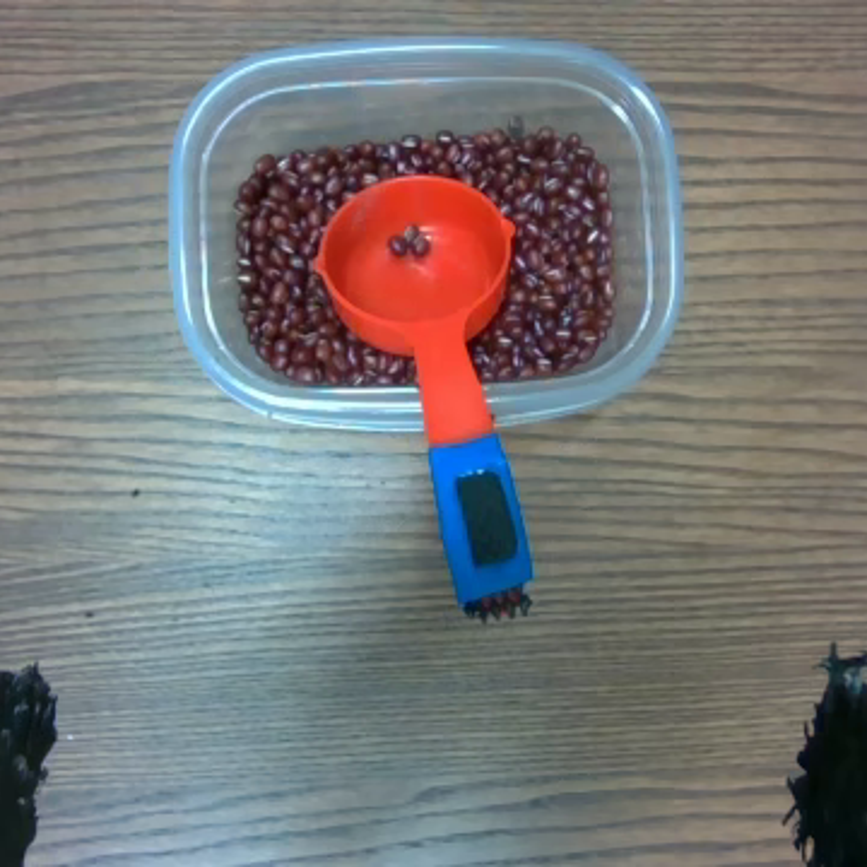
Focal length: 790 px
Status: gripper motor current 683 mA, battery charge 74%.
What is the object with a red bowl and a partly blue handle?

It is a scoop, like a measuring cup with a handle.

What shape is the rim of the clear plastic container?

The rim is a rectangle with rounded corners.

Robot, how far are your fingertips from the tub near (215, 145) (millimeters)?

208

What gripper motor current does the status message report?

The gripper motor current is 683 mA.

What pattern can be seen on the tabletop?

The tabletop has a streaky wood-grain pattern.

